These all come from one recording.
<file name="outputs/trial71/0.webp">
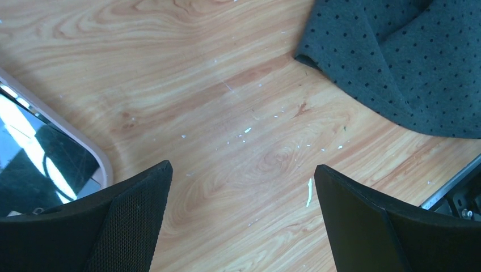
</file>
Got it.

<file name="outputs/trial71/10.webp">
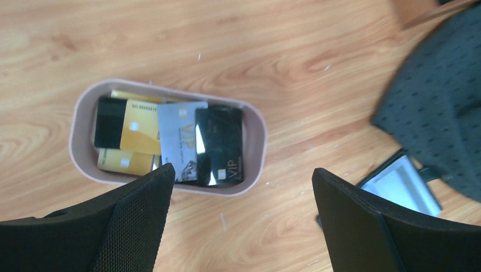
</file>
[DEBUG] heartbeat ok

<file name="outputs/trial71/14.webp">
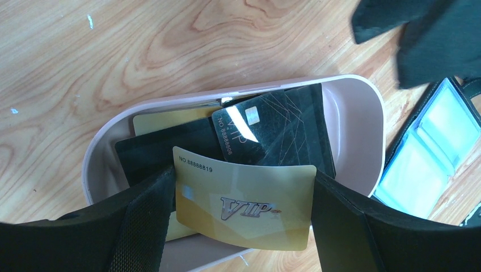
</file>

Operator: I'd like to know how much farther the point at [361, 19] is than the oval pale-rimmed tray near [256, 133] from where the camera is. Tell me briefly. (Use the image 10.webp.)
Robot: 51mm.
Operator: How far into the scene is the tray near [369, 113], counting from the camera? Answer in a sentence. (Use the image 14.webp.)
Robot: The depth is 180mm.
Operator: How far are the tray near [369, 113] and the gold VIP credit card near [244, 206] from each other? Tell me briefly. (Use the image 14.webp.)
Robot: Approximately 119mm.
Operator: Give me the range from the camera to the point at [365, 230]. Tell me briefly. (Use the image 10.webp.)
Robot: About 84mm.
